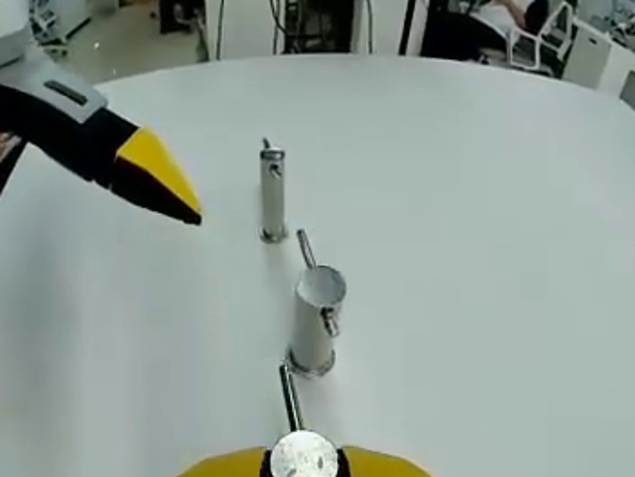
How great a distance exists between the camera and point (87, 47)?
9.052ft

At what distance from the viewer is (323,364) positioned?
176 millimetres

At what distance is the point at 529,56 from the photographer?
1940mm

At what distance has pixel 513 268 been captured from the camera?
0.810 ft

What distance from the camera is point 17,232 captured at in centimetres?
23.5

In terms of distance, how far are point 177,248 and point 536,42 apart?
252.0 cm

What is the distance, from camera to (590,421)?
0.17 m

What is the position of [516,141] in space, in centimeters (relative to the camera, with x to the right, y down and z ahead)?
(22.7, -11.4, 38.2)

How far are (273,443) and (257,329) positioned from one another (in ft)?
0.21

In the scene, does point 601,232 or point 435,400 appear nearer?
point 435,400

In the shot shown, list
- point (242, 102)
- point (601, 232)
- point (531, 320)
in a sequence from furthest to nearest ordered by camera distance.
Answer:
point (242, 102) → point (601, 232) → point (531, 320)

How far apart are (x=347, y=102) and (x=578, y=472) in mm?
386

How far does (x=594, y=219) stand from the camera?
0.30 meters

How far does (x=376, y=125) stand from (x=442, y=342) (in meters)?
0.23

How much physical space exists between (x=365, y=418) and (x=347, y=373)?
2.6 cm

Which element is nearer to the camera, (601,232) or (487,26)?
(601,232)

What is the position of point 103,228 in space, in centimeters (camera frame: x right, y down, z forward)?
(-15.2, -1.0, 24.3)

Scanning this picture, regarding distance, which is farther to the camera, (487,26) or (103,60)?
(103,60)

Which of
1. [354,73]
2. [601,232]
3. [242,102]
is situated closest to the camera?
[601,232]

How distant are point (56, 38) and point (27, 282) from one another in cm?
374.2

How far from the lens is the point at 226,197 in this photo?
272 mm

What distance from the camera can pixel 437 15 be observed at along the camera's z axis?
6.080 ft

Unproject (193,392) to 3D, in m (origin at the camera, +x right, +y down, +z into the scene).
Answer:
(-0.061, 0.076, 0.170)
